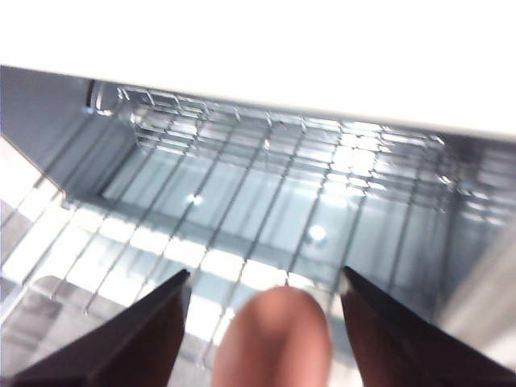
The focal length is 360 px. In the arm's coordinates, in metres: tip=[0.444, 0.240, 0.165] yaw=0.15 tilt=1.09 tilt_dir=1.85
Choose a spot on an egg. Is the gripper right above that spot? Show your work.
Egg: pixel (274, 339)
Going straight down, the gripper lands at: (274, 294)
Gap right in the image ≈ 0.000 m
Gap up in the image ≈ -0.017 m
Image right, in the arm's axes = (cos(yaw), sin(yaw)) = (cos(0.15), sin(0.15)) = (0.989, 0.149)
Image up, in the arm's axes = (-sin(yaw), cos(yaw)) = (-0.149, 0.989)
Move = gap right × image right + gap up × image up = 0.000 × (0.989, 0.149) + (-0.017) × (-0.149, 0.989) = (0.003, -0.017) m
Target = tip + move = (0.444, 0.240) + (0.003, -0.017) = (0.447, 0.223) m
Length of the move = √(0.003² + (-0.017)²) = 0.017 m
Lined up (within 0.02 m)? 0.017 < 0.02, so yes
